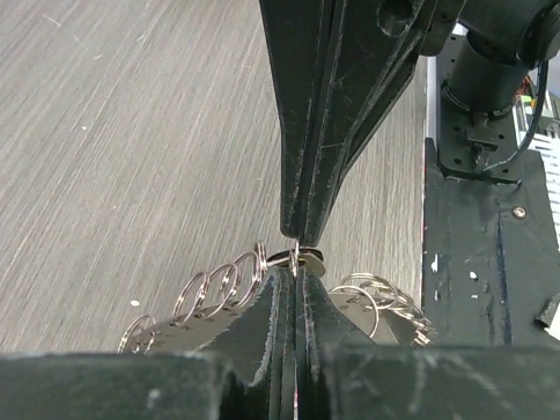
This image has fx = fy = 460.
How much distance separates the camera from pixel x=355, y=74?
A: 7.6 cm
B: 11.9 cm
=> B
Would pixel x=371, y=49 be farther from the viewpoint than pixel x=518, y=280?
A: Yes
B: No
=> B
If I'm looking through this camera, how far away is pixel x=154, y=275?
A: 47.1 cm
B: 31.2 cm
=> B
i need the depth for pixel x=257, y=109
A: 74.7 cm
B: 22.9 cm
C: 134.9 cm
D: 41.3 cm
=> D
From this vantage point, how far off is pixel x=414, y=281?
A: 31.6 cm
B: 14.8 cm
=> A
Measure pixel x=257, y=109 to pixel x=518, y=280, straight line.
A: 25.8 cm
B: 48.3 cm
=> A
